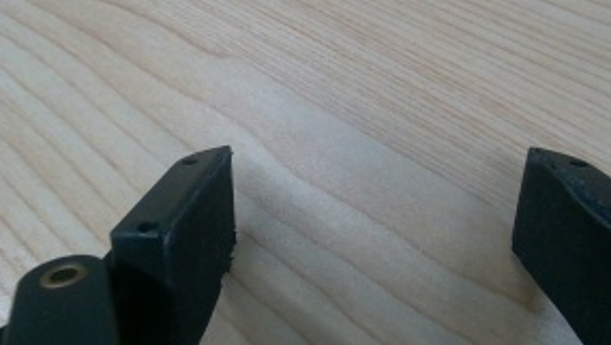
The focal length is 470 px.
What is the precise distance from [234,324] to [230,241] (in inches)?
0.70

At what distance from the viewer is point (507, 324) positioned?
9.7cm

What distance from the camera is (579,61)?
0.128 m

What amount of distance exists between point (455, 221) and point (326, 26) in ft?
0.232

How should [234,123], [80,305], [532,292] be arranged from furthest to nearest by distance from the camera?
[234,123]
[532,292]
[80,305]

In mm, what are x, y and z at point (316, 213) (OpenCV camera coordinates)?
(3, 10, 113)

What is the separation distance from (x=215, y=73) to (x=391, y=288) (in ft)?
0.254

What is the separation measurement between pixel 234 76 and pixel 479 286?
85 millimetres

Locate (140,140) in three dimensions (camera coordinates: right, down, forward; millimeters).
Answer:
(-44, -9, 127)

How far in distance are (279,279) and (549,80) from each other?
0.091 metres

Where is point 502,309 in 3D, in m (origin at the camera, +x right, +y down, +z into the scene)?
(0.042, 0.030, 0.099)

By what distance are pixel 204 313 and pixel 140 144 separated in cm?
6.2

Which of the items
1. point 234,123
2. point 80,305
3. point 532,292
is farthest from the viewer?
point 234,123

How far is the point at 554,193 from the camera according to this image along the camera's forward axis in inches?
3.06

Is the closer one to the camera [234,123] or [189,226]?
[189,226]

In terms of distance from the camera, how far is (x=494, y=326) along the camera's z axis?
97 mm

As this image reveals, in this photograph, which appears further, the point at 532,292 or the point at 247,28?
the point at 247,28

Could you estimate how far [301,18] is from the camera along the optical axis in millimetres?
144

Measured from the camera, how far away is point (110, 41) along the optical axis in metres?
0.145

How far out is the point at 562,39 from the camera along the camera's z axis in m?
0.132

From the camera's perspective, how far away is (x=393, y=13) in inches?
5.57

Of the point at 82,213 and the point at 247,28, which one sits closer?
the point at 82,213

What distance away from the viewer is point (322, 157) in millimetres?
120
